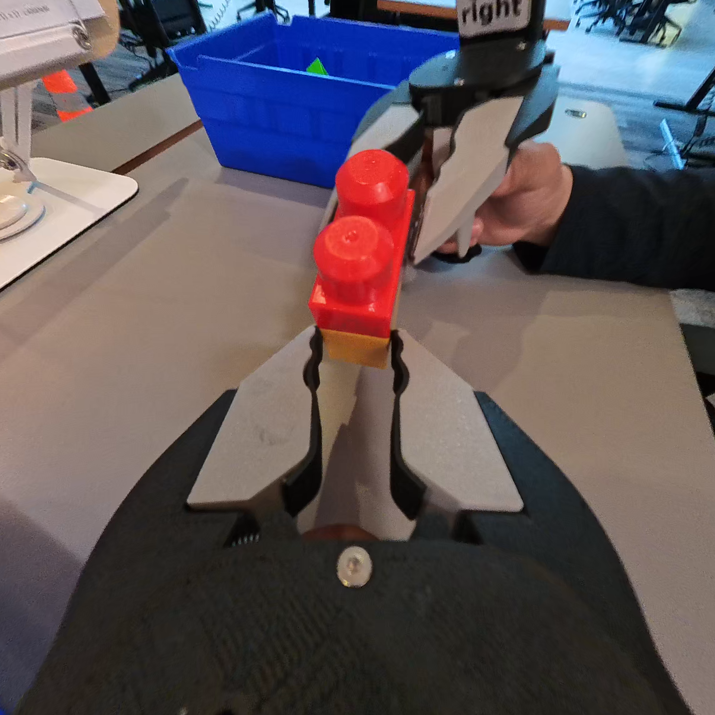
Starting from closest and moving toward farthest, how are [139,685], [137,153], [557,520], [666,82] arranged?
[139,685] < [557,520] < [137,153] < [666,82]

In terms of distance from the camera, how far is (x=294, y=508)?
0.240 feet

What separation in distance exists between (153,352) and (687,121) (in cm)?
418.6

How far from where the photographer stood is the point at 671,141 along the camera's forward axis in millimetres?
2167

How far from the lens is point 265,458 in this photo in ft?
0.24

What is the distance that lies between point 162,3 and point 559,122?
2902 mm

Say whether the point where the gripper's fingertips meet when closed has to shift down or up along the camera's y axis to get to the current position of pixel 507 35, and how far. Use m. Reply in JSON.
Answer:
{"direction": "up", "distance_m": 0.167}

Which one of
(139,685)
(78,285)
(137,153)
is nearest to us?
(139,685)

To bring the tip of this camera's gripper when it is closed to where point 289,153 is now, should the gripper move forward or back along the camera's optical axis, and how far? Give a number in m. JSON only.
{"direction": "forward", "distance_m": 0.174}

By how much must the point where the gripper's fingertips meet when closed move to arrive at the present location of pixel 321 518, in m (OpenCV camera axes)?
(-0.019, 0.103, 0.011)

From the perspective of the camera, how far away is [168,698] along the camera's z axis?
0.123 feet

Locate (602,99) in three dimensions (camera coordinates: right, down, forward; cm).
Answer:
(223.7, -235.2, 274.0)

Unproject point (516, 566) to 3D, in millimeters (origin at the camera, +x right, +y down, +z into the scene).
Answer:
(27, 35, 50)

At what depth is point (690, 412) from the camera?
0.21 meters

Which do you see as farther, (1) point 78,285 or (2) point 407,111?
(1) point 78,285

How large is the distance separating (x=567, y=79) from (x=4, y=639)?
4703 mm

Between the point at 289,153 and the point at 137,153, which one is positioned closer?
the point at 289,153

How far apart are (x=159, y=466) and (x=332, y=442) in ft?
0.41

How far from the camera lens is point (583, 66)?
328.6cm

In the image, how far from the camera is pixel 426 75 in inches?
6.95

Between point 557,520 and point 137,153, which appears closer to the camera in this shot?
point 557,520

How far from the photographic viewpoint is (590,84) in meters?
2.96

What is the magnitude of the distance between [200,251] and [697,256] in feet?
1.42

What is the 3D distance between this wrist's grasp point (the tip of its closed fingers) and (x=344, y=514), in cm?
10.2

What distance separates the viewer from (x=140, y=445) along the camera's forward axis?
18.2 cm

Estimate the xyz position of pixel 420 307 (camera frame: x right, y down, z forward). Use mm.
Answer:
(53, -43, 253)
